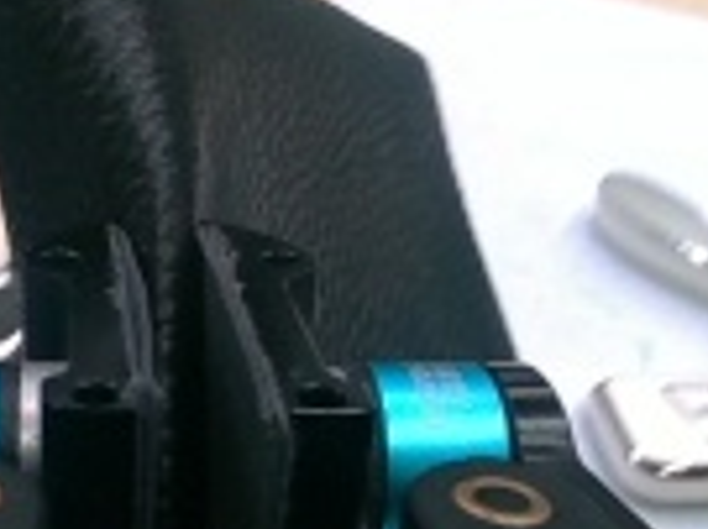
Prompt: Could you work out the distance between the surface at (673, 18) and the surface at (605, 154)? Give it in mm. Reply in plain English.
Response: Best guess: 111 mm.

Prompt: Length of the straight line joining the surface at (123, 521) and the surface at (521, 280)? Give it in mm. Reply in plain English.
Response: That's roughly 337 mm.

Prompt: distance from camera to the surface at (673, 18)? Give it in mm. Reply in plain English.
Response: The depth is 548 mm.

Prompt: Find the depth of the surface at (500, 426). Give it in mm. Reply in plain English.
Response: About 85 mm.

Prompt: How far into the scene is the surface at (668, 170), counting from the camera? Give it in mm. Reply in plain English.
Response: 462 mm.

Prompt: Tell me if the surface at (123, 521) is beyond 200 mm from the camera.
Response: No.

